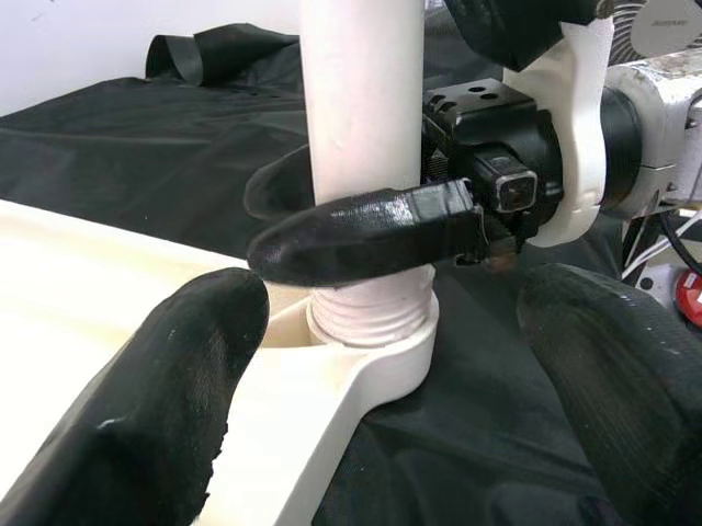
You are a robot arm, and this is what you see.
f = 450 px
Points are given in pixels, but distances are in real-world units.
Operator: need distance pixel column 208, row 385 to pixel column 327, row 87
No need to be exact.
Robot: 11 cm
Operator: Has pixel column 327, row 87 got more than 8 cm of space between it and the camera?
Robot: yes
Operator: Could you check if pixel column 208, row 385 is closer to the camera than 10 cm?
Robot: yes
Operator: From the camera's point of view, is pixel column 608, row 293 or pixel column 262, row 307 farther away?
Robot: pixel column 262, row 307
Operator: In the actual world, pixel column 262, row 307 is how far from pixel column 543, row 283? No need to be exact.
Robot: 6 cm
